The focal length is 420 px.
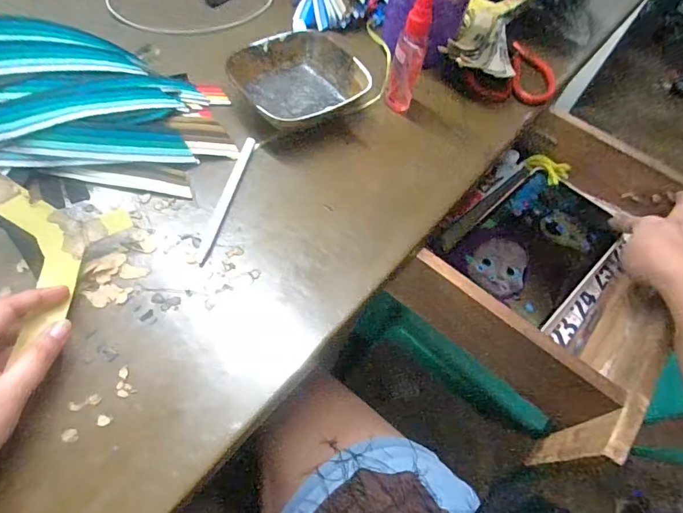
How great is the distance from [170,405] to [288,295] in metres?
0.119

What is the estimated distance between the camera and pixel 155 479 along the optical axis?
26.1 centimetres

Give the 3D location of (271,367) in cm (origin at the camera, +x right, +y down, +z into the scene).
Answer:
(-5.3, 8.3, 30.9)

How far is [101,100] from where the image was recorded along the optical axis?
1.268ft

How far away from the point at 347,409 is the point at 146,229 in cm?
30.0

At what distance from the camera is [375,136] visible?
0.448 meters

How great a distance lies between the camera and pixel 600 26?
0.606m

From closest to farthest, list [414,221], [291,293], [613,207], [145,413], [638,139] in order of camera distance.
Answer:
[145,413] < [291,293] < [414,221] < [613,207] < [638,139]

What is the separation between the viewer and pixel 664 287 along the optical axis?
15.24 inches

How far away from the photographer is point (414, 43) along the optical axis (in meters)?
0.417

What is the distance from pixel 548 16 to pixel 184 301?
575 mm

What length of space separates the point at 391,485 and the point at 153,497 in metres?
0.210

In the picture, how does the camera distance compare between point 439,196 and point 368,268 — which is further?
point 439,196

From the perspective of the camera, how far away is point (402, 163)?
0.429 meters

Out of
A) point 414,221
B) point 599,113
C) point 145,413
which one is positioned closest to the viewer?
point 145,413

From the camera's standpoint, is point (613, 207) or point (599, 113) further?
point (599, 113)

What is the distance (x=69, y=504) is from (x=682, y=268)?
498 millimetres

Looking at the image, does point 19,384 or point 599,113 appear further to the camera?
point 599,113

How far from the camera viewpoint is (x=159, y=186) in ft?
1.256

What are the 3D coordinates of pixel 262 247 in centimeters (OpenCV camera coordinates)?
(-7.0, -0.8, 36.2)

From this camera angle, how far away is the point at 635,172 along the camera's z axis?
1.734 feet

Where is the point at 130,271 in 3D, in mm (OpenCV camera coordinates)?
(-176, 13, 333)

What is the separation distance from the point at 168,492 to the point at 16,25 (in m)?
0.444
